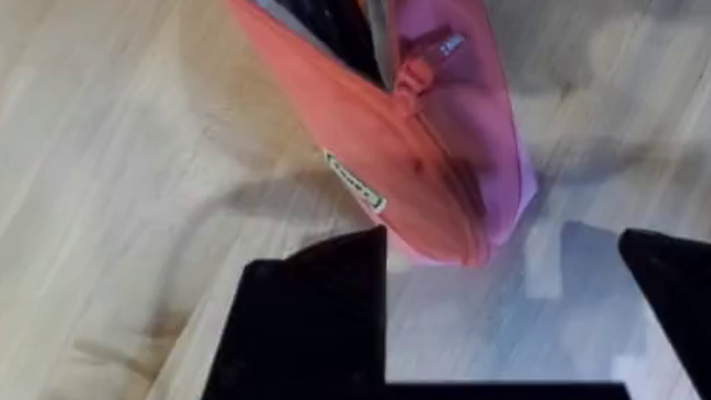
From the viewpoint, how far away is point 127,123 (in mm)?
284

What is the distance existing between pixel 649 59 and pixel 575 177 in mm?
79

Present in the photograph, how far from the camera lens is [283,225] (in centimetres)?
27.5

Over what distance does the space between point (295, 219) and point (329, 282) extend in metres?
0.124

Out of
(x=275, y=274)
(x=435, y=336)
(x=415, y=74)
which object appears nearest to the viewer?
(x=275, y=274)

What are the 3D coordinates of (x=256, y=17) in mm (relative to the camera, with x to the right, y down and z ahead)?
(-36, -67, 195)

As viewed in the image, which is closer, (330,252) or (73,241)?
(330,252)

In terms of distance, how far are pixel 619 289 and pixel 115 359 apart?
262mm

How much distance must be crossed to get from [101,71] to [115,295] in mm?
119

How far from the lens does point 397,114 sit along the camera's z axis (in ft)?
0.622

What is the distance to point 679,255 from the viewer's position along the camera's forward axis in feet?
0.569

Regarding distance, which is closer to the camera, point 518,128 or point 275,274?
point 275,274

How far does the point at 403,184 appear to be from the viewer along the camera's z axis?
0.696 ft

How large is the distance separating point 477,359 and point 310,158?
136mm

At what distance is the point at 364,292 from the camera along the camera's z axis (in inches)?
5.84

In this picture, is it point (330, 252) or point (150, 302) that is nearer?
point (330, 252)

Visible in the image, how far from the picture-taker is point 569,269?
26.8 centimetres

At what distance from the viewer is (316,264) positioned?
16.4cm

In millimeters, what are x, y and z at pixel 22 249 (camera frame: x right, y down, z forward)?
(-171, 26, 278)

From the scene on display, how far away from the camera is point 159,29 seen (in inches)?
11.41

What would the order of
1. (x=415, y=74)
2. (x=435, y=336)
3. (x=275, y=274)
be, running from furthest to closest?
1. (x=435, y=336)
2. (x=415, y=74)
3. (x=275, y=274)

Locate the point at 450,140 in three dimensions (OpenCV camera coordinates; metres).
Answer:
(0.036, -0.023, 0.195)

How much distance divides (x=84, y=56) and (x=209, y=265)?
133 mm
